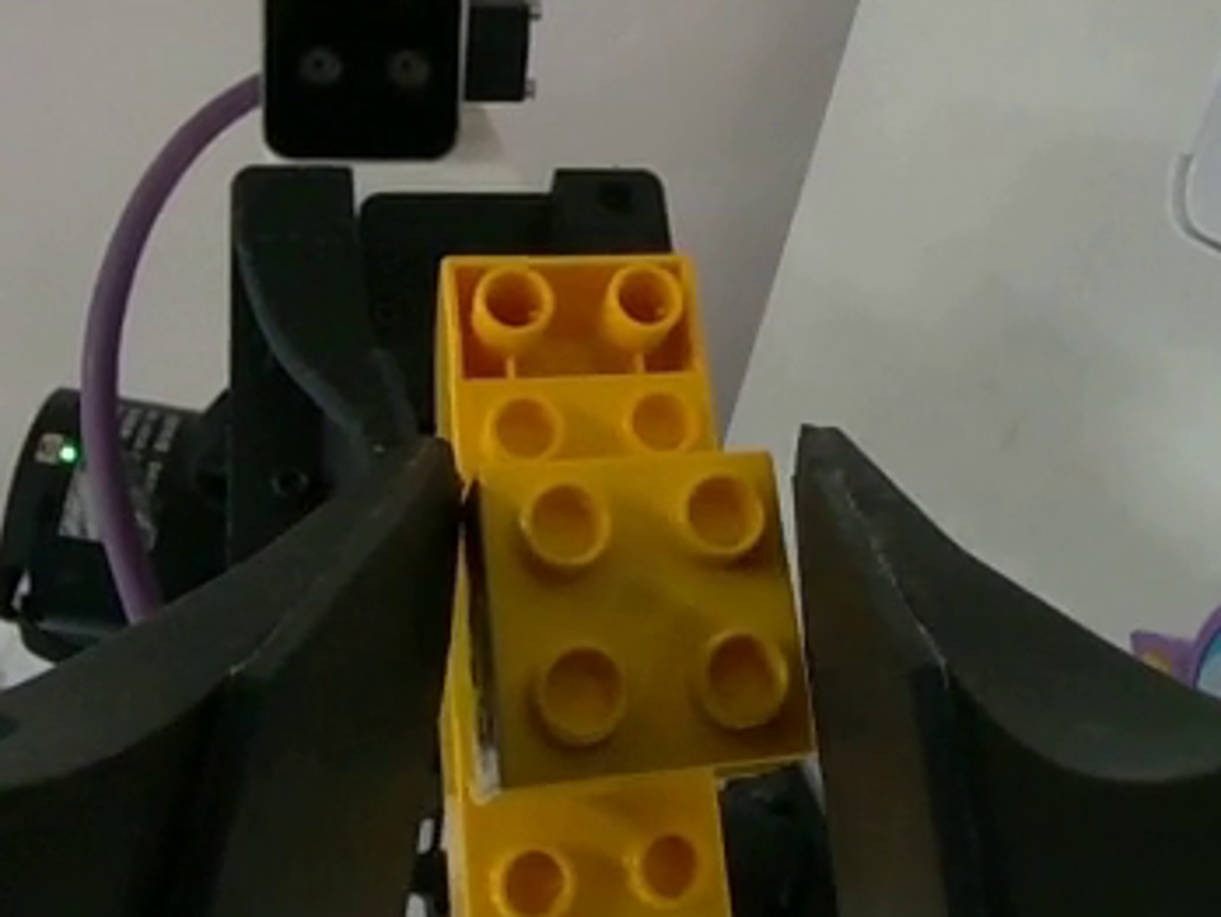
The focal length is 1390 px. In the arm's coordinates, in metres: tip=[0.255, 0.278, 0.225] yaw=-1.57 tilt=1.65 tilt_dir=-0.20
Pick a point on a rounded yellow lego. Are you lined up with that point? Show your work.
Rounded yellow lego: pixel (579, 691)
Spot straight below the gripper: right of the image
Offset right in the image ≈ -0.010 m
Offset up in the image ≈ -0.023 m
Image right, in the arm's axes = (cos(yaw), sin(yaw)) = (cos(-1.57), sin(-1.57)) = (0.001, -1.000)
Image up, in the arm's axes = (-sin(yaw), cos(yaw)) = (1.000, 0.001)
Move = offset right × image right + offset up × image up = -0.010 × (0.001, -1.000) + (-0.023) × (1.000, 0.001) = (-0.023, 0.010) m
Target = tip + move = (0.255, 0.278) + (-0.023, 0.010) = (0.232, 0.288) m
Length of the move = √((-0.023)² + 0.010²) = 0.025 m
Lined up (within 0.02 m)? 0.025 ≥ 0.02, so no
